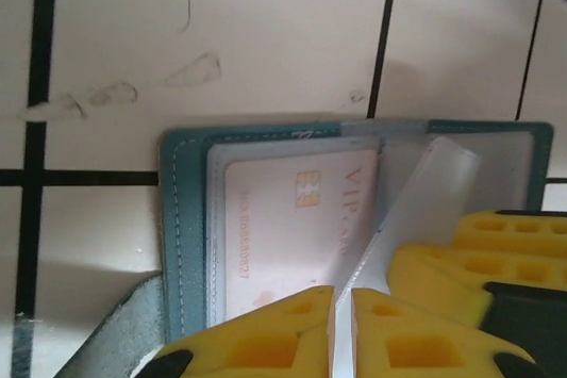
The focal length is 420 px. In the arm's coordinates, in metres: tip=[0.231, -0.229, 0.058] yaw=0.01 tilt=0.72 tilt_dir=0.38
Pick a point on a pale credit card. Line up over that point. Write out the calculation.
Pale credit card: at (298, 210)
Spot straight below the gripper: (248, 240)
Gap right in the image ≈ 0.018 m
Gap up in the image ≈ 0.005 m
Image right, in the arm's axes = (cos(yaw), sin(yaw)) = (cos(0.01), sin(0.01)) = (1.000, 0.010)
Image up, in the arm's axes = (-sin(yaw), cos(yaw)) = (-0.010, 1.000)
Move = gap right * image right + gap up * image up = 0.018 * (1.000, 0.010) + 0.005 * (-0.010, 1.000) = (0.018, 0.005) m
Target = tip + move = (0.231, -0.229) + (0.018, 0.005) = (0.249, -0.224) m
Length of the move = sqrt(0.018^2 + 0.005^2) = 0.019 m
Lined up before the move (within 0.02 m)? 0.019 < 0.02, so yes
